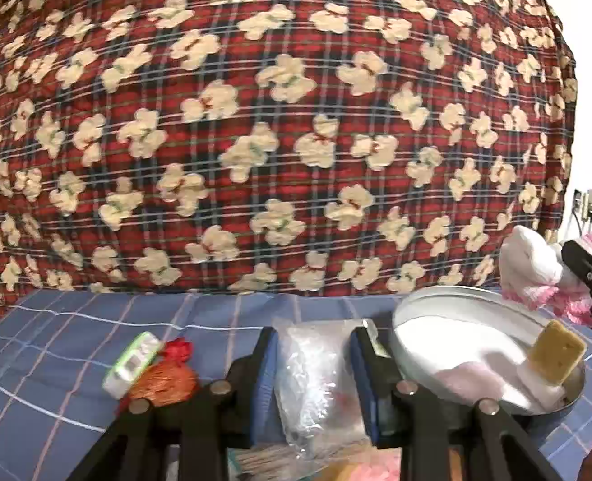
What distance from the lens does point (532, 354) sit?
21.1 cm

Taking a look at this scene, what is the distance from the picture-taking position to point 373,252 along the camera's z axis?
0.455 metres

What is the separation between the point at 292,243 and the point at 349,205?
104mm

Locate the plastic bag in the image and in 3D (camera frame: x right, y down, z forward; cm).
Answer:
(308, 363), at (0.5, 5.5, 11.5)

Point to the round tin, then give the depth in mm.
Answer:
(417,318), 363 mm

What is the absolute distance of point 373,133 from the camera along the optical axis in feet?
1.246

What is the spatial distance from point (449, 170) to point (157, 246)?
50.1cm

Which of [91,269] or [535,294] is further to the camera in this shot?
[91,269]

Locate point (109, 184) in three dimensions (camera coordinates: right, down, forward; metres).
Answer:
(-0.275, -0.088, 0.334)

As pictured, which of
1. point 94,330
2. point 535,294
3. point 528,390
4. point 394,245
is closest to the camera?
point 535,294

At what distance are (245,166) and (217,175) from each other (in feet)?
0.130

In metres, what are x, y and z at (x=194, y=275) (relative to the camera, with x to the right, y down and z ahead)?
(-0.160, 0.053, 0.412)

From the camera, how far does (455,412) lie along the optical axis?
0.060 meters

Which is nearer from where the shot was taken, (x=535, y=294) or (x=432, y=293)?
(x=535, y=294)

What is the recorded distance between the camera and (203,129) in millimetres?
335

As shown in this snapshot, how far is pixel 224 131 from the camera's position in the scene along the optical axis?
0.341 m

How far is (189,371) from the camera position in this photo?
0.224m

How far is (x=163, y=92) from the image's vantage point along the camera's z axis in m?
0.310

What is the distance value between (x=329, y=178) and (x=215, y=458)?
37.8 cm
